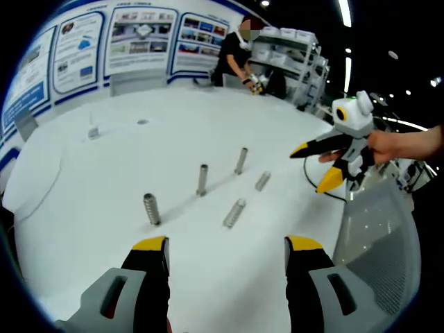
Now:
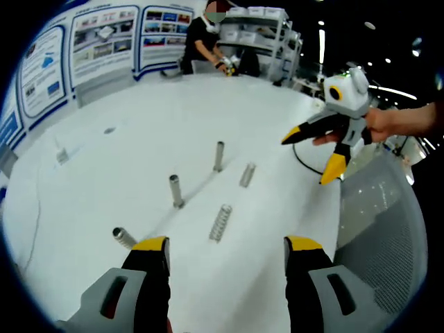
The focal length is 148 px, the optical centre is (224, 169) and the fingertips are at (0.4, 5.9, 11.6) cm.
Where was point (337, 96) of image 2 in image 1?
[342, 116]
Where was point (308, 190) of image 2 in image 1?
[311, 202]
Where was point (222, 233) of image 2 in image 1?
[235, 221]
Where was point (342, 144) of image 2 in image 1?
[341, 160]
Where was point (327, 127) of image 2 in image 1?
[333, 147]
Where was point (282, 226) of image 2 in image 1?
[286, 229]
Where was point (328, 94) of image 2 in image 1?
[335, 114]
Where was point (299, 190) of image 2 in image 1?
[304, 201]
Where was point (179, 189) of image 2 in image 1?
[205, 178]
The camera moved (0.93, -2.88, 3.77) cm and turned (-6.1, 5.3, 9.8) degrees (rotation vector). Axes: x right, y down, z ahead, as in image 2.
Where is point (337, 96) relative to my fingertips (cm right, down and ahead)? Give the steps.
Match in image 1: (342, 116)
Lens distortion: too large to triangulate
Depth by eye: about 15.5 cm
Right of the camera: about 17.3 cm
Down from the camera: about -11.3 cm
Offset = (right, down, depth) - fingertips = (17.3, -11.3, 15.5) - (0.4, 5.9, 11.6) = (16.9, -17.2, 3.9) cm
If I closed now, would that point be between the fingertips? no
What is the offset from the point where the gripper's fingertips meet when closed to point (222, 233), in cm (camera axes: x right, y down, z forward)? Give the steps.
Match in image 1: (235, 221)
Lens distortion: small
Corrected for the turn = (235, 221) rotated by (6.1, -5.3, -9.8) degrees = (228, 202)
Disparity in y = 202 - 233 = -31 px
Pixels from centre = 202 - 169 = 33 px
Depth = (focal length * move down - pixels from centre * move ahead) / disparity = (148 * (-2.88) - 33 * 3.77) / (-31) = (-426.24 - 124.41) / (-31) = -550.65 / (-31) = 17.8 cm
Right of the camera: about -0.3 cm
Down from the camera: about 8.1 cm
Offset = (right, down, depth) - fingertips = (-0.3, 8.1, 17.8) - (0.4, 5.9, 11.6) = (-0.7, 2.2, 6.2) cm
If I closed now, would that point be between the fingertips? no
